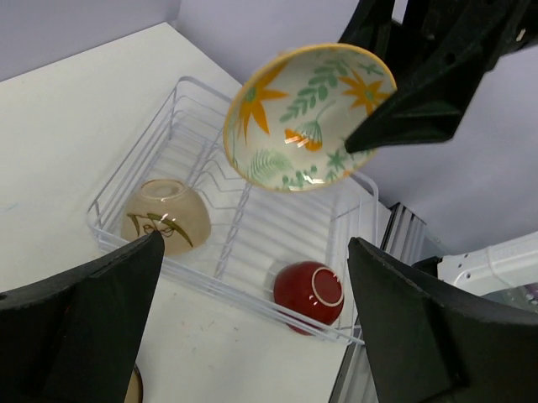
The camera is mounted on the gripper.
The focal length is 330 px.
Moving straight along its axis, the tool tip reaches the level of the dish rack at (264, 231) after ten inches.
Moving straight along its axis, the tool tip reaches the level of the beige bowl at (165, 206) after six inches.
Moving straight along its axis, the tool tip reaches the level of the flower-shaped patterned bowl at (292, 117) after five inches.
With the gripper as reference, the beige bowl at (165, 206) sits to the left.
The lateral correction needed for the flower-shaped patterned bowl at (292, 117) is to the right.
